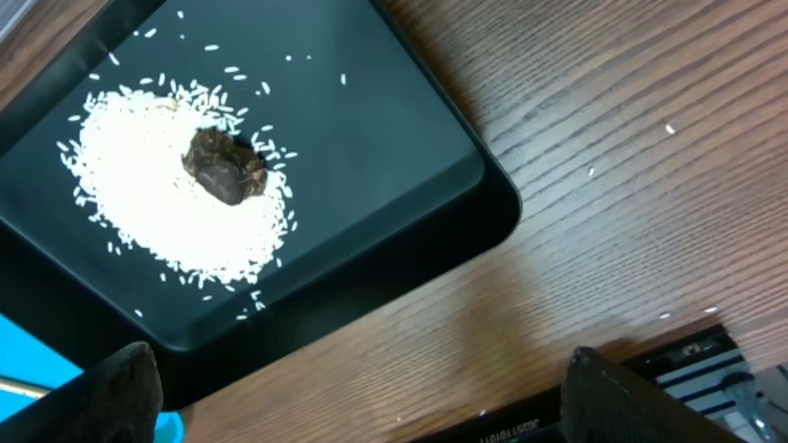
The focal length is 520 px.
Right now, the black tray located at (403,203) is 19.4 centimetres from the gripper tips.
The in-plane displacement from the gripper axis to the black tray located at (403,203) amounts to 2.4 centimetres right and 5.8 centimetres down.
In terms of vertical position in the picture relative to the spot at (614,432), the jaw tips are further up.
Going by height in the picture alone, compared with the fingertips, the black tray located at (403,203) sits higher.
